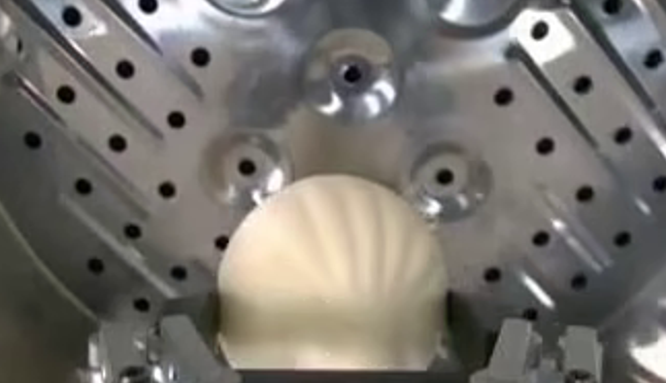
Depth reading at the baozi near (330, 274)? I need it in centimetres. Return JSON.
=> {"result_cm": 22.5}
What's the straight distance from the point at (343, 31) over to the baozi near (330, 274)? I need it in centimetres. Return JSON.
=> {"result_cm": 8.1}
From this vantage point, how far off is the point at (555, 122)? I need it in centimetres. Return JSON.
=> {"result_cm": 23.9}
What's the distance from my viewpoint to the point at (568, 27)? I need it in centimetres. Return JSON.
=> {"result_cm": 22.5}
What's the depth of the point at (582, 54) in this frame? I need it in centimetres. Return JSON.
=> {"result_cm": 22.9}
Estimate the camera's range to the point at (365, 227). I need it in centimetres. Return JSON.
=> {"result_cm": 23.0}
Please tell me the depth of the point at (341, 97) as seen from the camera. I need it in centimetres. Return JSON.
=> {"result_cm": 23.5}
